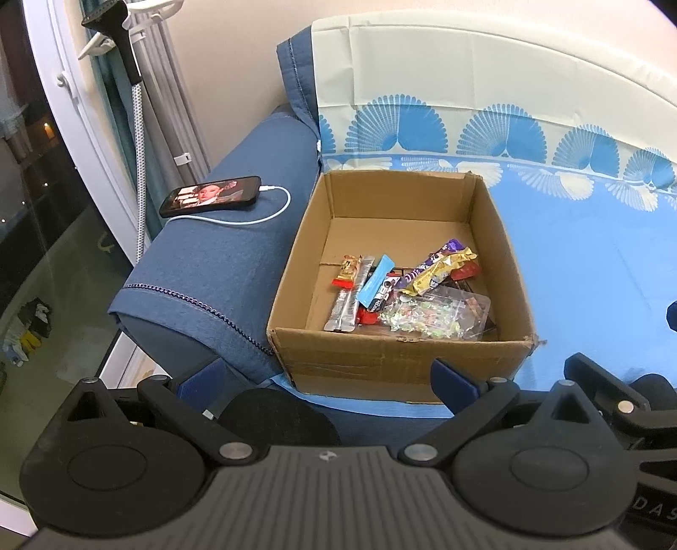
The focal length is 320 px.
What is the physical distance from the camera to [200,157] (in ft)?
3.32

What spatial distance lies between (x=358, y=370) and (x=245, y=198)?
0.922 ft

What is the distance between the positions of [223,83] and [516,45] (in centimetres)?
90.3

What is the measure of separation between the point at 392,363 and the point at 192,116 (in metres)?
1.07

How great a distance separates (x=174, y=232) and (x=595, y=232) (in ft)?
2.69

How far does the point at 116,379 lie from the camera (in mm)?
899

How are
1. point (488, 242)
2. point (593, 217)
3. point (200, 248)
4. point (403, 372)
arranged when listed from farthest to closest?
point (593, 217) > point (488, 242) > point (200, 248) > point (403, 372)

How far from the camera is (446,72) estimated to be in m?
0.61

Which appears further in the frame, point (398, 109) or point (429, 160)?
point (429, 160)

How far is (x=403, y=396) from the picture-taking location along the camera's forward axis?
36.0 cm

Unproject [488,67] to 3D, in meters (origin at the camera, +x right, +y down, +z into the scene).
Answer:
(0.396, -0.539, 0.579)

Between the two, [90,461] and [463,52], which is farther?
[463,52]

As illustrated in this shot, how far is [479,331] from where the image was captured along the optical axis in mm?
363

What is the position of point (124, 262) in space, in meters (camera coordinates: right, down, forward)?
(-0.828, -0.077, 1.064)

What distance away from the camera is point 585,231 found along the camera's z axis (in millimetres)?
518

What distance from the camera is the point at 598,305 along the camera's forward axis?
398 millimetres

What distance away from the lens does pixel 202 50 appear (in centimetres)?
77.0

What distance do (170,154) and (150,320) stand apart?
696 mm

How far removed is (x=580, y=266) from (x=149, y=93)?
1.07 metres

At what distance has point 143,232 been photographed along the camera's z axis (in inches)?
29.35

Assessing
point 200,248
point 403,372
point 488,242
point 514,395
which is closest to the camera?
point 514,395

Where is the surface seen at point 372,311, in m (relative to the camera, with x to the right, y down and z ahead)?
(0.056, 0.039, 0.417)
